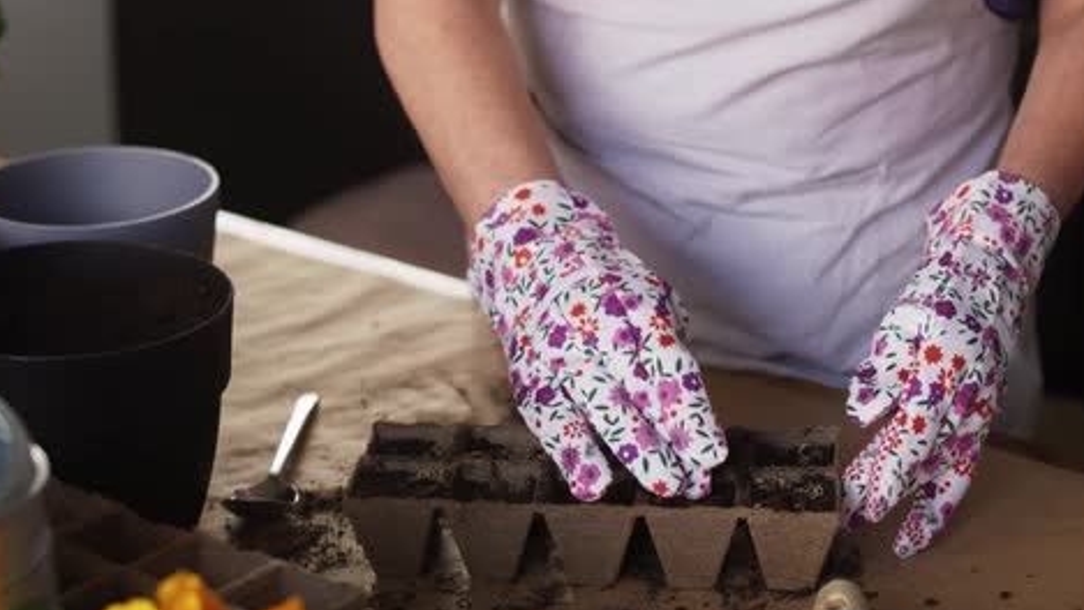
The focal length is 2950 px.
Question: Where along the depth axis is the black plastic pot near (107, 363), counting from the camera?
Answer: 1.38 m.

Question: Please determine how far apart the gray plastic pot near (98, 199) and the cardboard seed tray near (599, 530) are.
Answer: 0.38 m.

Question: is the gray plastic pot near (98, 199) closer than 0.8 m to the camera
Answer: No.

